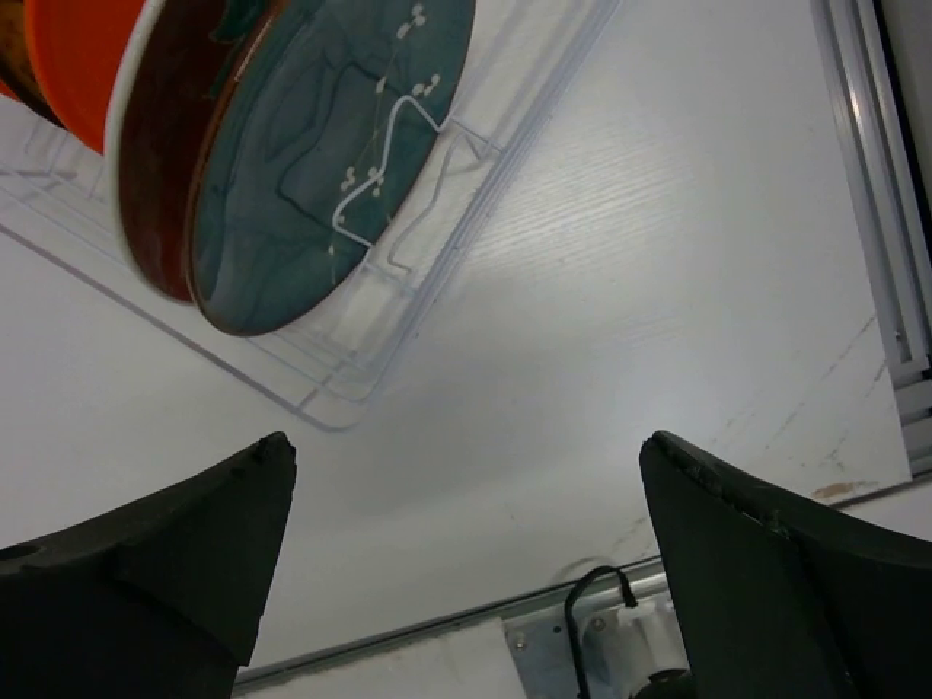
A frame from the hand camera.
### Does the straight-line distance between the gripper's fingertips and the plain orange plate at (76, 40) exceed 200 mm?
Yep

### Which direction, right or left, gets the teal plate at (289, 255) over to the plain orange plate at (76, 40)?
Left

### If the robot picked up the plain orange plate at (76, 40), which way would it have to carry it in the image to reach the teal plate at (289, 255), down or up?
Down

